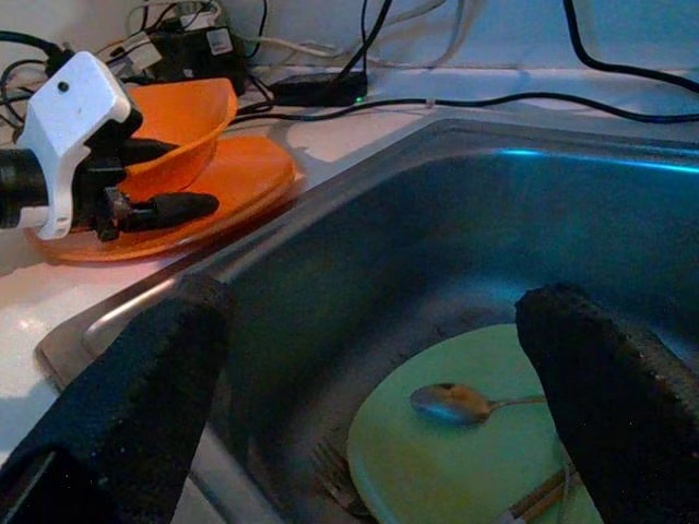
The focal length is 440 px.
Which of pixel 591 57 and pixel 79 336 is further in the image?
pixel 591 57

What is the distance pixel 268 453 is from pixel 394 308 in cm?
17.6

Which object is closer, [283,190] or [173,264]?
[173,264]

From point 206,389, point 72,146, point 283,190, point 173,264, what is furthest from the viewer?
point 283,190

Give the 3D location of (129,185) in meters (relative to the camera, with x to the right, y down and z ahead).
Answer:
(-0.158, -0.053, 0.314)

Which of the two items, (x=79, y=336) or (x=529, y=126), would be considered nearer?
(x=79, y=336)

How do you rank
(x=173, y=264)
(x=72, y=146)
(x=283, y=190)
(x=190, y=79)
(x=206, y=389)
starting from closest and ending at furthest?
(x=206, y=389) → (x=72, y=146) → (x=173, y=264) → (x=283, y=190) → (x=190, y=79)

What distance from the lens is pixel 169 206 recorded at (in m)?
0.32

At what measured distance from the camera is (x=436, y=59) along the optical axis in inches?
20.32

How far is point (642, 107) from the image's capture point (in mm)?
385

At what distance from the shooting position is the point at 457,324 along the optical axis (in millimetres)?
439

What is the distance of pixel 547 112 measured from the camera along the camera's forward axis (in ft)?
1.43

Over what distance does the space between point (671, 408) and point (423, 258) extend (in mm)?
375

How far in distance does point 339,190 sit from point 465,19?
255 millimetres

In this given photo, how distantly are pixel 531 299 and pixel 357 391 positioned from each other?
1.008 feet

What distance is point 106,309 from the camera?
27.0cm

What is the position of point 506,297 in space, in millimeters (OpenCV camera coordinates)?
(158, 39, 441)

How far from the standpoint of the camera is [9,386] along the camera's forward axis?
231 mm

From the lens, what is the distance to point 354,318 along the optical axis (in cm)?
39.7

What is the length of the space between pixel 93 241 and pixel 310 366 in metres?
0.19

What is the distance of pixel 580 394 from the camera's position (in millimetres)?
80

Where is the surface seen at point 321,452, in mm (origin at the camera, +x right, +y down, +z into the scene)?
(-22, 152, 343)
